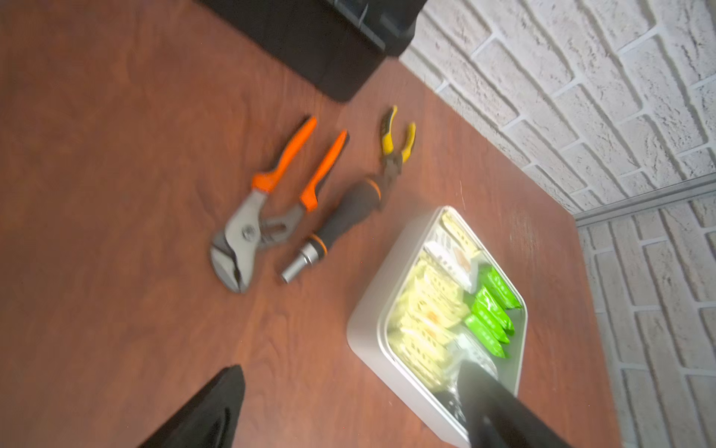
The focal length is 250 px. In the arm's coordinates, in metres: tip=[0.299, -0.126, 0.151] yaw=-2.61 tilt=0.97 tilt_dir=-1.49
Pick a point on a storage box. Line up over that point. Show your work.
Storage box: at (374, 308)
Spot straight below the gripper: (262, 350)
Offset right in the image: about 0.089 m
Offset up in the image: about 0.031 m
Image right, in the arm's axes = (cos(yaw), sin(yaw)) = (cos(-2.61), sin(-2.61)) = (-0.862, -0.507)
Image up, in the arm's axes = (-sin(yaw), cos(yaw)) = (0.507, -0.862)
Move = offset right * image right + offset up * image up = 0.089 * (-0.862, -0.507) + 0.031 * (0.507, -0.862) = (-0.061, -0.072) m
New position = tip + move = (0.299, -0.126) + (-0.061, -0.072) = (0.238, -0.198) m
Distance to move = sqrt((-0.061)^2 + (-0.072)^2) = 0.094 m
Lined up already (within 0.02 m)? 0.094 >= 0.02, so no
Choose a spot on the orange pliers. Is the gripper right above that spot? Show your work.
Orange pliers: at (250, 234)
Spot straight below the gripper: (262, 350)
Offset right in the image: about -0.025 m
Offset up in the image: about 0.086 m
Image right, in the arm's axes = (cos(yaw), sin(yaw)) = (cos(-2.61), sin(-2.61)) = (-0.862, -0.507)
Image up, in the arm's axes = (-sin(yaw), cos(yaw)) = (0.507, -0.862)
Move = offset right * image right + offset up * image up = -0.025 * (-0.862, -0.507) + 0.086 * (0.507, -0.862) = (0.065, -0.061) m
New position = tip + move = (0.299, -0.126) + (0.065, -0.061) = (0.364, -0.187) m
Distance to move = sqrt(0.065^2 + (-0.061)^2) = 0.089 m
Lined up (within 0.02 m)? 0.089 >= 0.02, so no
